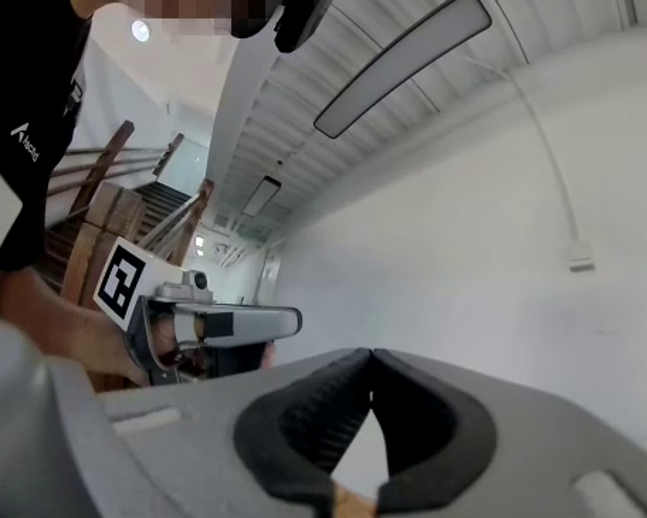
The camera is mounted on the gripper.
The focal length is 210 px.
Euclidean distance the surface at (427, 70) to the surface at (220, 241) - 519 cm
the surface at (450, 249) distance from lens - 92 cm
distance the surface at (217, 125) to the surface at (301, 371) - 240 cm
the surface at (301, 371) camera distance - 8 cm
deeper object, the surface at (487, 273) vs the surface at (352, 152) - The surface at (352, 152)
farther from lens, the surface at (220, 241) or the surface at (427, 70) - The surface at (220, 241)
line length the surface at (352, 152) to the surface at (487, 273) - 179 cm
